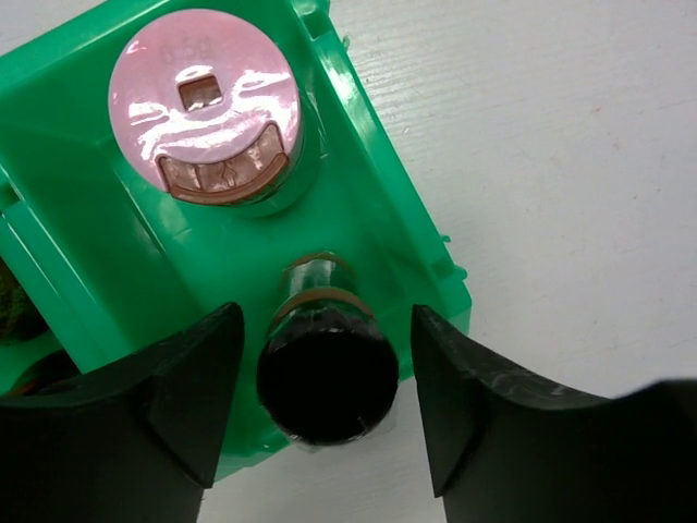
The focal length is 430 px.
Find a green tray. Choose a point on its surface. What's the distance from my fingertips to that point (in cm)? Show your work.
Where the fingertips would meet: pixel (324, 313), depth ~ 14.9 cm
Green tray: pixel (122, 264), depth ~ 16.6 cm
Ahead = object depth - fingertip depth = 16.6 - 14.9 = 1.7 cm
Right of the fingertips ~ -8.0 cm
Down from the fingertips ~ -1.7 cm
Straight-line distance = sqrt(ahead**2 + right**2 + down**2) = sqrt(1.7**2 + (-8.0)**2 + (-1.7)**2) = 8.4 cm
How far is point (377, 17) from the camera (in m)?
0.207
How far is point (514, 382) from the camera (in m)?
0.079
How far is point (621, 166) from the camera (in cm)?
22.8
